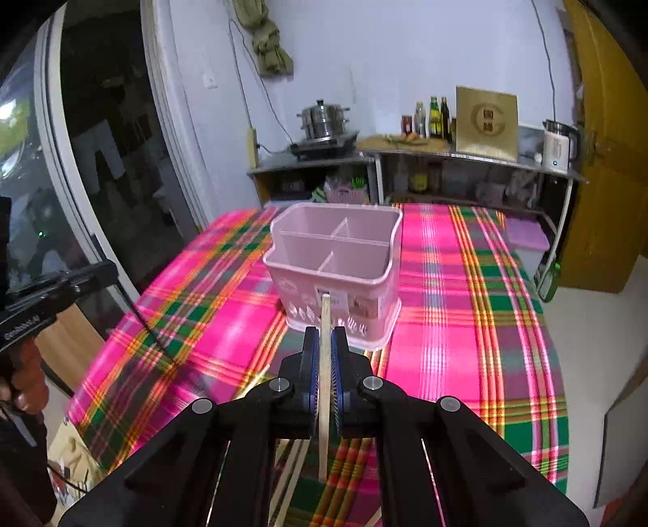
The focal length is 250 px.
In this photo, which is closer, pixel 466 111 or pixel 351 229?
pixel 351 229

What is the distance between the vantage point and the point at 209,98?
0.944m

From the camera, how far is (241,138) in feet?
3.948

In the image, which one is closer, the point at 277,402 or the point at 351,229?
the point at 277,402

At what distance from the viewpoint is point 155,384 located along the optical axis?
0.285m

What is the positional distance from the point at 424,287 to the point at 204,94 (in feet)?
4.286

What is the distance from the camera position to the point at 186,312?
1.321 ft

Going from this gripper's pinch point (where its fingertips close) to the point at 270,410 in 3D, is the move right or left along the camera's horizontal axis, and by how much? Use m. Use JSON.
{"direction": "left", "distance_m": 0.017}

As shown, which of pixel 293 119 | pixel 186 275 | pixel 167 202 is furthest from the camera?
pixel 167 202

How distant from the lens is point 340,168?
1.212 m

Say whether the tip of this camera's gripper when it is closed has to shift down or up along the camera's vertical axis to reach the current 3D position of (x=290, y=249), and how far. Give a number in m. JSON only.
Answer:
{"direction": "up", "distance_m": 0.065}

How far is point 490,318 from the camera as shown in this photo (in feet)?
0.912

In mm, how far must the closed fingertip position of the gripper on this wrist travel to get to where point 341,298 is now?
129

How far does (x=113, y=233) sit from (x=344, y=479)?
124.68 inches

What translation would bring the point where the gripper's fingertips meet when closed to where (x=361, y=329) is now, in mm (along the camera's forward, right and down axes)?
(148, 43, 29)

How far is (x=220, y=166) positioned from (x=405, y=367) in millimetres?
1268

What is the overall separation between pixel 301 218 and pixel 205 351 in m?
0.237

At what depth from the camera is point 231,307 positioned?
1.287 ft

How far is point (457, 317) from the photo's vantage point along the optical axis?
0.295 m

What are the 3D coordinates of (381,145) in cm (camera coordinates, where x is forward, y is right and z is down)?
(103.4, 27.5, -58.8)

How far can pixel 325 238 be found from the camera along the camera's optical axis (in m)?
0.277

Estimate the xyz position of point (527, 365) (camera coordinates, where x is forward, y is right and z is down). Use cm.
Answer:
(20.8, 24.7, 11.2)

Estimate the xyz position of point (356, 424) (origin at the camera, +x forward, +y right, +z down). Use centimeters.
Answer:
(6.7, 1.0, 4.7)

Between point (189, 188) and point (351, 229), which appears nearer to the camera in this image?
point (351, 229)

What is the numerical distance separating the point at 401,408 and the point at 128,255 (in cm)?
325.0

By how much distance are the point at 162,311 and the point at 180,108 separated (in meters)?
1.044

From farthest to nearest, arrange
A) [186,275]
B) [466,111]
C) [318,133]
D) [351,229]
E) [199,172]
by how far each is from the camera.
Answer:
[318,133] → [199,172] → [466,111] → [186,275] → [351,229]
